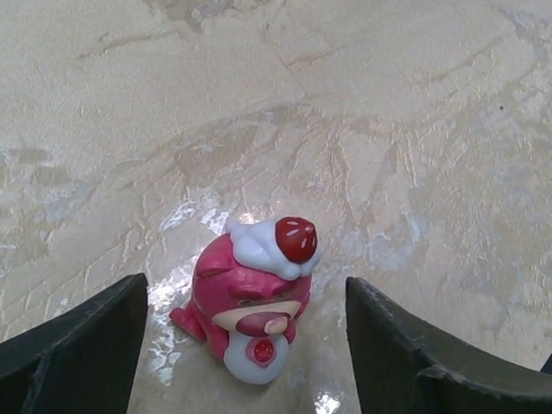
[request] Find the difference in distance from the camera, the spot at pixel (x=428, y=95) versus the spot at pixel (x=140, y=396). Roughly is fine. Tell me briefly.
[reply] My estimate is 0.08m.
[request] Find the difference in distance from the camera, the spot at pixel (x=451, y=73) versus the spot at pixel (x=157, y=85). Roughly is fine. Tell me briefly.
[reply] My estimate is 0.04m.
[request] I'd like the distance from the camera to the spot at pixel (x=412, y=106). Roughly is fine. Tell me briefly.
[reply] I'd say 0.23m.
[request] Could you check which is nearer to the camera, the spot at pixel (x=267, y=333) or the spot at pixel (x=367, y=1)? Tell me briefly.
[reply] Looks like the spot at pixel (x=267, y=333).
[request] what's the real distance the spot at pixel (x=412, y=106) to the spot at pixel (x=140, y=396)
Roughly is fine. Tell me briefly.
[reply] Straight line: 0.18m.
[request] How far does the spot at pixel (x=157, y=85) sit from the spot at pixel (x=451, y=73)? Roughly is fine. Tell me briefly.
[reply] Straight line: 0.15m.
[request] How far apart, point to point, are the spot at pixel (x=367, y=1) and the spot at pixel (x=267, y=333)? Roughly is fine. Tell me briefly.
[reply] Just about 0.20m.
